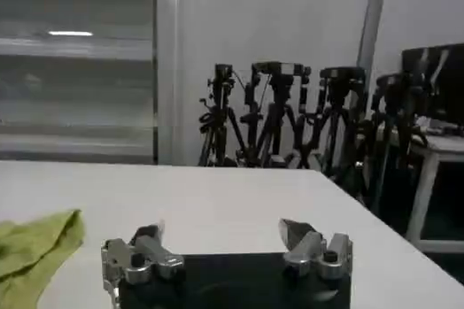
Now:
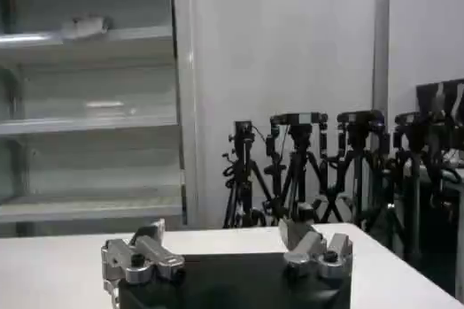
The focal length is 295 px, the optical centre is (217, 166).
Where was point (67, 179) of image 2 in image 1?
[34, 111]
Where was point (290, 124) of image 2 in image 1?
[272, 74]
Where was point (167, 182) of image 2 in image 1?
[139, 123]
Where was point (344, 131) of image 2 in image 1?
[324, 87]
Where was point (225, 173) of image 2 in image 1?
[201, 120]
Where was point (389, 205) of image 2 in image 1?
[357, 163]
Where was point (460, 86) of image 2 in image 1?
[443, 52]
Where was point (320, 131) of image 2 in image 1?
[302, 85]
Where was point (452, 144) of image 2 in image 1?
[426, 111]
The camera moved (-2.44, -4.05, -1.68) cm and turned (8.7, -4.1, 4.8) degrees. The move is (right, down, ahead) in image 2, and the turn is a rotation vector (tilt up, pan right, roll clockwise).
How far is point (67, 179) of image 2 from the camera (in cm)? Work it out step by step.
In image 1: (34, 111)
Lens distortion: small
Without the rotation = (34, 111) rotated by (-8.7, 4.1, -4.8) degrees = (62, 171)
Parallax in y = 171 - 179 = -8 px, too small to triangulate
Depth by eye ≈ 157.3 cm
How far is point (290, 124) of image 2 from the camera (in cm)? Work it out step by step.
In image 1: (272, 74)
Lens distortion: small
Without the rotation = (272, 74) rotated by (-8.7, 4.1, -4.8) degrees = (286, 115)
Parallax in y = 115 - 124 = -9 px, too small to triangulate
Depth by eye ≈ 131.3 cm
